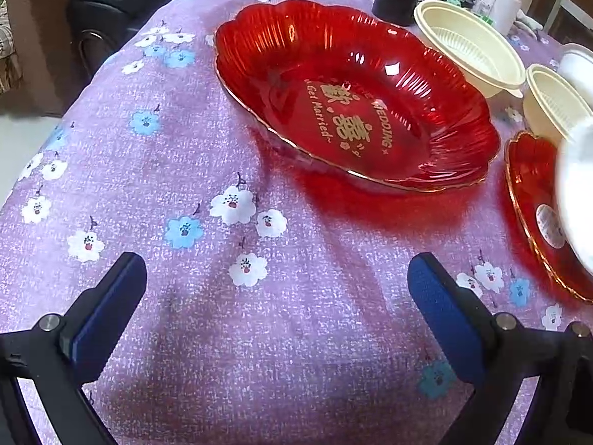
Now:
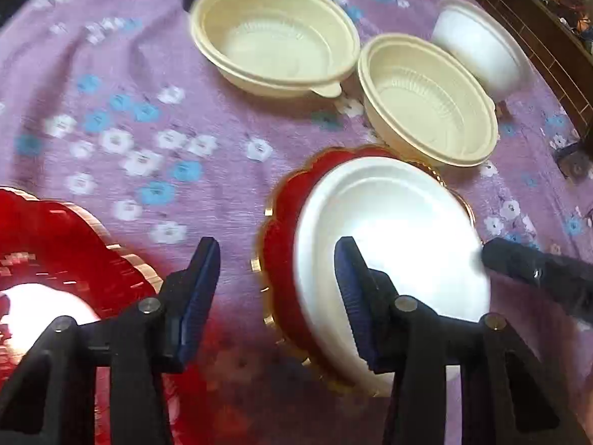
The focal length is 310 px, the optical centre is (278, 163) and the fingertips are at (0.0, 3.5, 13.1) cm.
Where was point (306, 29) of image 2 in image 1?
[474, 49]
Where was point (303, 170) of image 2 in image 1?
[514, 140]
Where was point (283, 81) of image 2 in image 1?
[492, 78]
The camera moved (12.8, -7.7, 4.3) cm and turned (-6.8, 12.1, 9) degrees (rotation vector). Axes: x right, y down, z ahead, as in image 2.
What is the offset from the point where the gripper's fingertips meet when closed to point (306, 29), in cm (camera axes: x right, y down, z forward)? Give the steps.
In image 1: (474, 49)
Lens distortion: too large to triangulate
Depth by eye ~ 29.9 cm
Right of the camera ~ 2.9 cm
Down from the camera ~ -13.9 cm
Offset = (right, down, depth) - fingertips = (2.9, -13.9, 29.9) - (0.0, 3.5, 13.1) = (2.9, -17.4, 16.8) cm
Would the fingertips close on that exact spot? no
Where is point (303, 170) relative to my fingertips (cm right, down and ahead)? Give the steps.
In image 1: (514, 140)
Lens distortion: too large to triangulate
Depth by eye ~ 19.1 cm
Right of the camera = (x - centre x) * depth / focal length = (303 - 278) * 19.1 / 310 = 1.5 cm
Down from the camera = (y - centre y) * depth / focal length = (170 - 163) * 19.1 / 310 = 0.4 cm
Offset = (right, down, depth) - fingertips = (1.5, 0.4, 19.1) - (0.0, 3.5, 13.1) = (1.5, -3.1, 6.0) cm
Would the fingertips close on that exact spot? no
